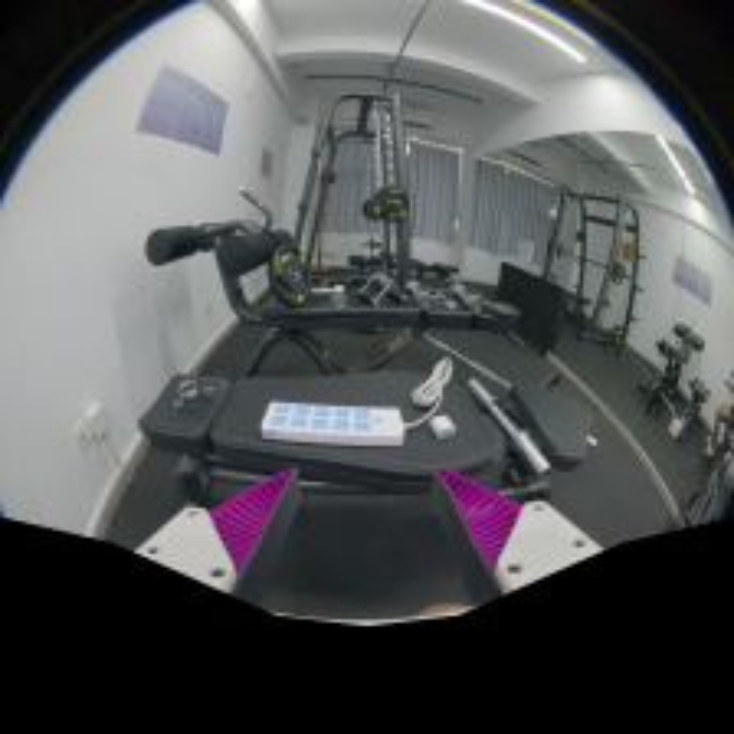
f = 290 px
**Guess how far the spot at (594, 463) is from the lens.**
Its depth is about 114.7 cm.

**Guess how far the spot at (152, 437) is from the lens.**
Its depth is about 54.0 cm.

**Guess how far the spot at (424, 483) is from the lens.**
Its depth is about 54.5 cm.

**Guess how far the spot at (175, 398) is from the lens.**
Its depth is about 65.2 cm.

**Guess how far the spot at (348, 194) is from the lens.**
Its depth is about 397.0 cm.

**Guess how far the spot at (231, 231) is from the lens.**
Its depth is about 101.1 cm.

